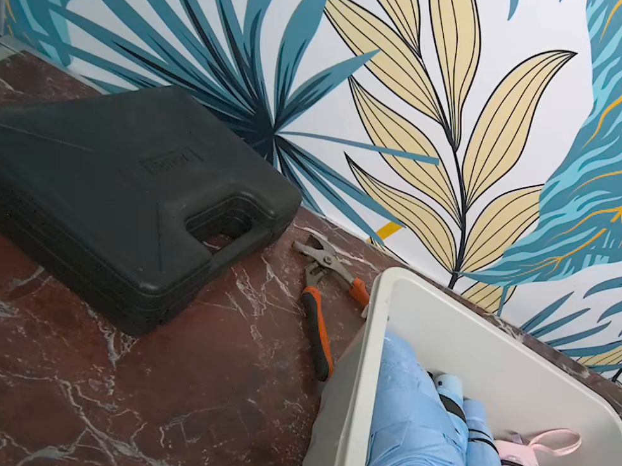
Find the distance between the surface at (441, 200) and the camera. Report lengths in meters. 0.614 meters from the camera.
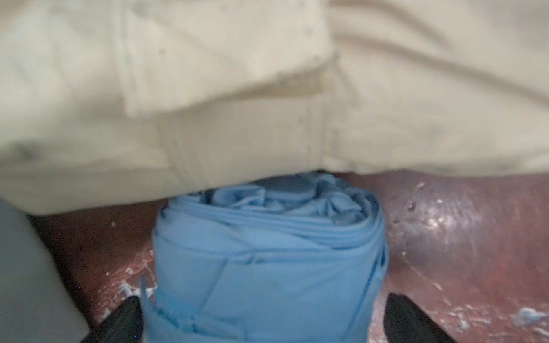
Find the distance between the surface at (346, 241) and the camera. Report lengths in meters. 0.072 meters from the camera.
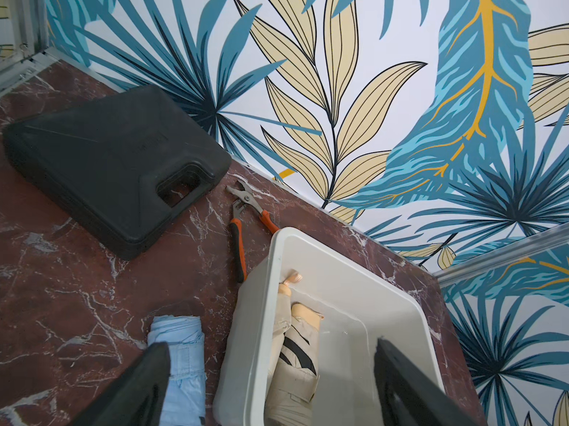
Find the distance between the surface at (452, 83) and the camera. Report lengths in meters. 0.454 meters from the camera.
